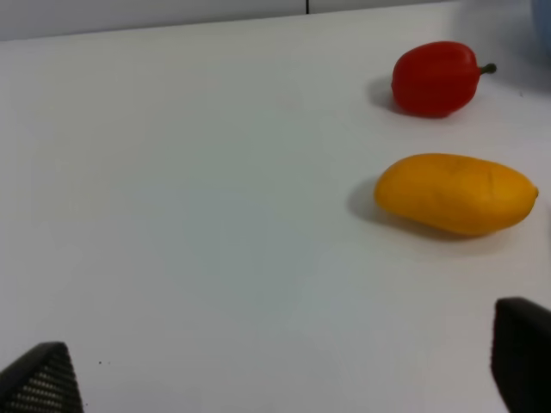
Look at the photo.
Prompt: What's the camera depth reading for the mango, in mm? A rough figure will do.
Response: 392

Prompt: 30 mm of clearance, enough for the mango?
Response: No.

